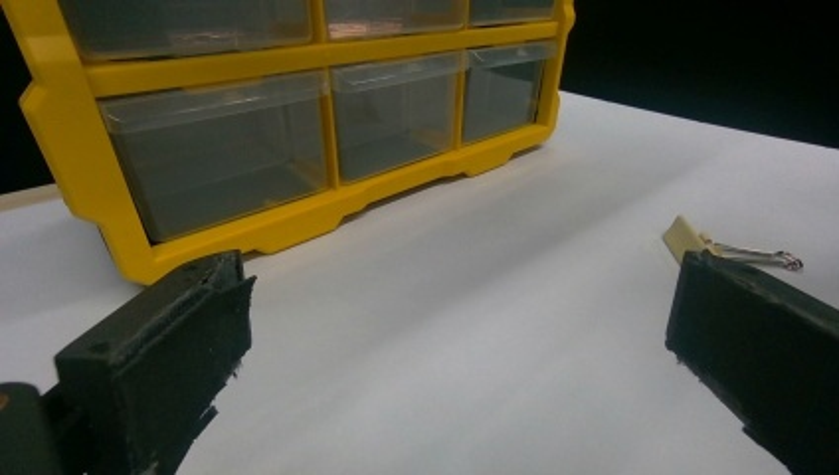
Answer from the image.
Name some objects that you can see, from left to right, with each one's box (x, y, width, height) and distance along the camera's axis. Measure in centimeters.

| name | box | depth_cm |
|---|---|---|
| yellow drawer organizer | [2, 0, 572, 283] | 22.5 |
| yellow binder clip | [663, 216, 140, 55] | 28.6 |

